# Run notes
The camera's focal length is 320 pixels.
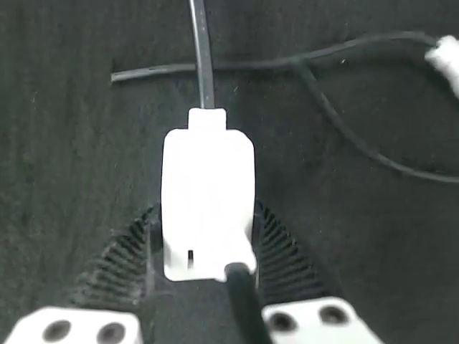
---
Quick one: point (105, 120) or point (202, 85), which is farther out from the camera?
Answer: Point (105, 120).
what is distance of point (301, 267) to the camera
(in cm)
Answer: 9.3cm.
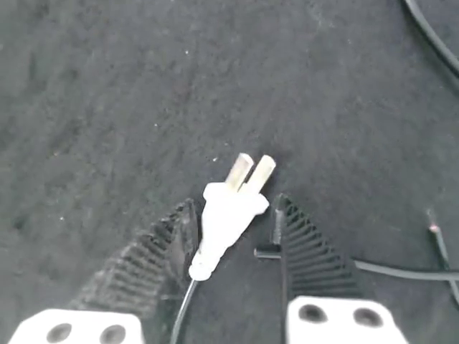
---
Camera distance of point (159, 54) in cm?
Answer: 11.2cm.
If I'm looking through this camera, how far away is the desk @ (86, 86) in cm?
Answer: 11.1cm.
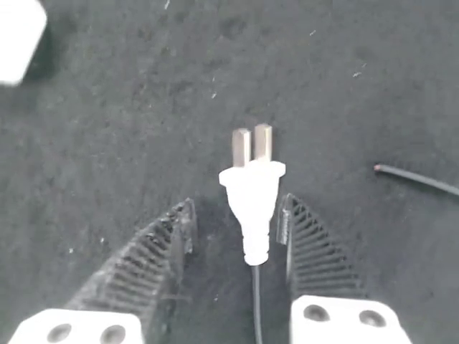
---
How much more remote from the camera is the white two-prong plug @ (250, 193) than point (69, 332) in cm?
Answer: 4.2cm.
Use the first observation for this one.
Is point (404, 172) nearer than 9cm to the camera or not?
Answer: No.
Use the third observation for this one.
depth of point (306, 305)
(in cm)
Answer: 7.5cm.
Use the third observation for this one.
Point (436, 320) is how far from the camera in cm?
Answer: 14.0cm.
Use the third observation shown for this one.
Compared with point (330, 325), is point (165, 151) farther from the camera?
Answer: Yes.
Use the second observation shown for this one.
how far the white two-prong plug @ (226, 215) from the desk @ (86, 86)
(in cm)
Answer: 6.5cm.
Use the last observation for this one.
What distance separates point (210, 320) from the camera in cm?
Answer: 12.5cm.
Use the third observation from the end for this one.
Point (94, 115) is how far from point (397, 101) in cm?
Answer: 12.9cm.
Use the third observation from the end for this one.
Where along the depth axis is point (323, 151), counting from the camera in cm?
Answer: 14.4cm.
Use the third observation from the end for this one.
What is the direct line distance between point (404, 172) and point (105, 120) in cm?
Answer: 13.3cm.
